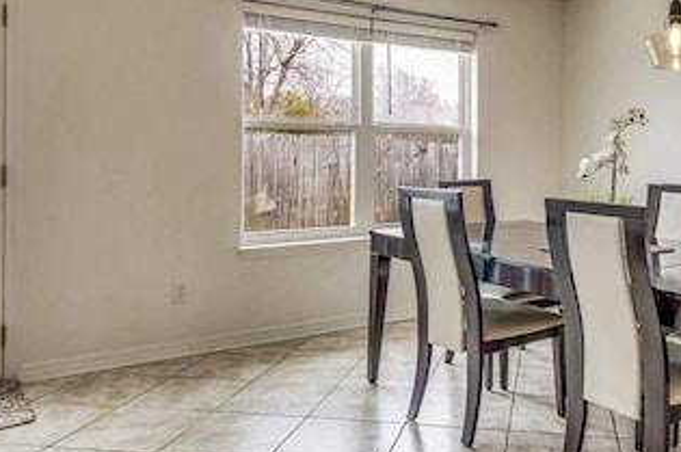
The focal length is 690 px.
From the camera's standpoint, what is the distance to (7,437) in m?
2.98

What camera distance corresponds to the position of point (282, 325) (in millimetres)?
4314

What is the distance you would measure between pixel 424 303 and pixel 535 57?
2831 mm

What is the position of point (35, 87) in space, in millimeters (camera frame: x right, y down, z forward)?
(-1447, -681, 3638)

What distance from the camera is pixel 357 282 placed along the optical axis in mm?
4513

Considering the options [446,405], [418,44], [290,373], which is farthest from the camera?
[418,44]

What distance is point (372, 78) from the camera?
177 inches

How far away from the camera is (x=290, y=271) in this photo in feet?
14.1

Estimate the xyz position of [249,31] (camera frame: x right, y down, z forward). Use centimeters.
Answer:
(-51, -114, 414)

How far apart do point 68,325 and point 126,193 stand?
717mm

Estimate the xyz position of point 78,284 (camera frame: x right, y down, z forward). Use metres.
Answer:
(-1.29, 0.29, 3.81)

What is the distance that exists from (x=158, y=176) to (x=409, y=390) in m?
1.78

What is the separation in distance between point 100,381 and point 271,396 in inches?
35.7

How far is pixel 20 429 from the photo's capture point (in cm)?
307

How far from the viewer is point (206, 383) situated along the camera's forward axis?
140 inches

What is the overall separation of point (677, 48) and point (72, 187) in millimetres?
2953

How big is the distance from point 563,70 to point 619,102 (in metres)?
0.63

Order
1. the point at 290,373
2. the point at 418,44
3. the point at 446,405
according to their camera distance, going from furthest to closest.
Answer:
the point at 418,44, the point at 290,373, the point at 446,405

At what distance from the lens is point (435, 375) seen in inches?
139

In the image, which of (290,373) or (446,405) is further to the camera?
(290,373)

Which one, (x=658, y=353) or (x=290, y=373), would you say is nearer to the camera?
(x=658, y=353)

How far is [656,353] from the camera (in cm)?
188

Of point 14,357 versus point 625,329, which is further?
point 14,357
